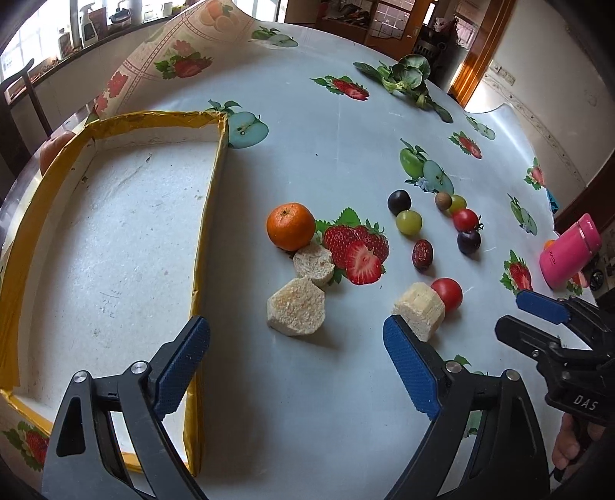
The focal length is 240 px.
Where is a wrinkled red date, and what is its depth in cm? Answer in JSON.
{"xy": [422, 253], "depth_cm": 18.4}
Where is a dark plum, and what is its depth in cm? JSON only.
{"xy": [399, 200], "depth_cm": 20.6}
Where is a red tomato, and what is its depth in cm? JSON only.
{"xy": [446, 293], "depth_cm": 16.0}
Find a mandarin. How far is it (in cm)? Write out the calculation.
Position in the image: (290, 226)
Opposite edges: (269, 238), (313, 215)
Size in the image = √((313 − 269)² + (238 − 215)²) = 50 px
Actual size ≈ 3.4 cm
Distance = focal length × actual size ÷ size in the image = 240 × 3.4 ÷ 50 = 16.3 cm
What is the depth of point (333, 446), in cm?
11.5
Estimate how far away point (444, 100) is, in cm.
37.5
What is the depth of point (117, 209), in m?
0.17
